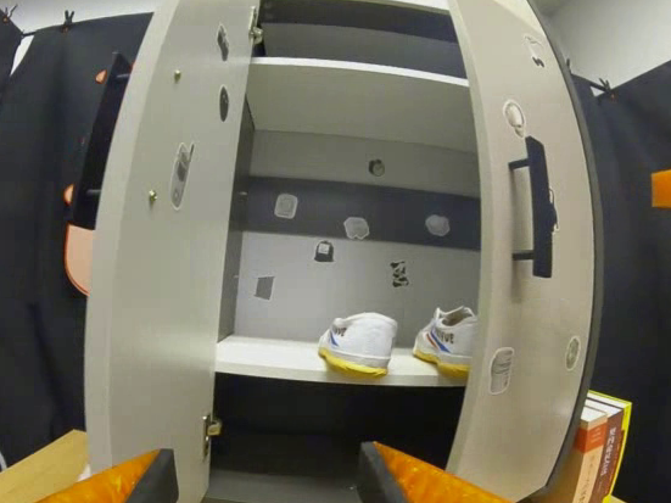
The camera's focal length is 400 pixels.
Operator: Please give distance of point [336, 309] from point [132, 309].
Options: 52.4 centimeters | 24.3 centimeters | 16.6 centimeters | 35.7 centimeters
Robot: 52.4 centimeters
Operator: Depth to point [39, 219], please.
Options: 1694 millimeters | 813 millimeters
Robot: 813 millimeters
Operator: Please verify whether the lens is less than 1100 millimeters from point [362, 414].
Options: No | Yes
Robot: Yes
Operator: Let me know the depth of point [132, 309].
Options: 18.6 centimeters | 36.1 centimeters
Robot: 18.6 centimeters
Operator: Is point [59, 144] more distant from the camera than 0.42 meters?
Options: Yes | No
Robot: Yes
